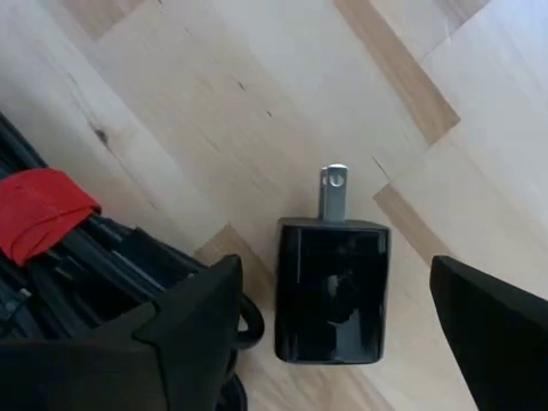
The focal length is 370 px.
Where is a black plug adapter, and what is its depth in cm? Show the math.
Location: (332, 247)
Edge pixels: (327, 363), (338, 165)
Apparent size = √((338 − 327)² + (363 − 165)²) = 198 px
Real size ≈ 5.5 cm
Distance from the camera = focal length × real size / apparent size = 370 × 5.5 / 198 = 10.3 cm
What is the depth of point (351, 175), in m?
0.131
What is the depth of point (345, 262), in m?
0.100
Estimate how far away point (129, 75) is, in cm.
12.2
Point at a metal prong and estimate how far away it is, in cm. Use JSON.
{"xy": [332, 178], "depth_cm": 10.6}
